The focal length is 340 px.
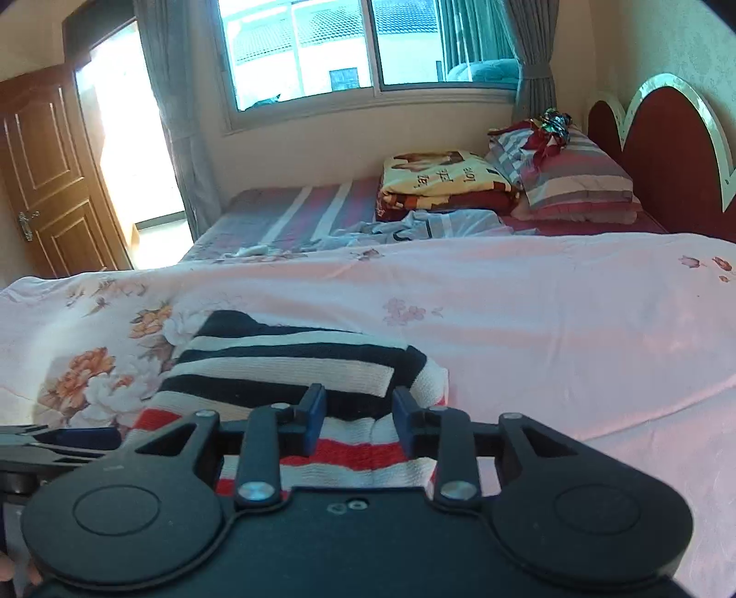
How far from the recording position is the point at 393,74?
1.641 meters

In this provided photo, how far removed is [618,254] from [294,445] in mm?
439

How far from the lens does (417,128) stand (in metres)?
1.553

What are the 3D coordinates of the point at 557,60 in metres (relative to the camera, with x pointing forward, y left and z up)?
(1.182, -1.023, 1.305)

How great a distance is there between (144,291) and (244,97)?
1.781 meters

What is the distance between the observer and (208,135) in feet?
5.483

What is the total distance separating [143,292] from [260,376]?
1.131ft

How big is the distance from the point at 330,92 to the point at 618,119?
145.2 cm

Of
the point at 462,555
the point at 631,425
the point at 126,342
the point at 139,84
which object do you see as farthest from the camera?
the point at 139,84

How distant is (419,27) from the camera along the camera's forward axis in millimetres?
1667

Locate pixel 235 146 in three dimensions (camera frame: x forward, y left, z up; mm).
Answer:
(1698, 707, 942)

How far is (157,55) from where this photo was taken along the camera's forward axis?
1.208 meters

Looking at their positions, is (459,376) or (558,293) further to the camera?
(558,293)

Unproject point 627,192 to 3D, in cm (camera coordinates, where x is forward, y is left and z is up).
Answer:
(86.6, -92.8, 41.9)

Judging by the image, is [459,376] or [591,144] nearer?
[459,376]

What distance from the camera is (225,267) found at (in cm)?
43.6

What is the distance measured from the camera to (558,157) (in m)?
0.951

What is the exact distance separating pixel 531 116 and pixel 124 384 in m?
1.869

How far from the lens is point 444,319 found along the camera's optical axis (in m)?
0.303

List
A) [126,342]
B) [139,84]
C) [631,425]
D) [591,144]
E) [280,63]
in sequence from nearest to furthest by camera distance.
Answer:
[631,425], [126,342], [591,144], [280,63], [139,84]

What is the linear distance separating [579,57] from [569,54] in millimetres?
62

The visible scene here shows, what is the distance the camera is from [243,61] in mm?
1519

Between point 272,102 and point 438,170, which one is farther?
point 272,102
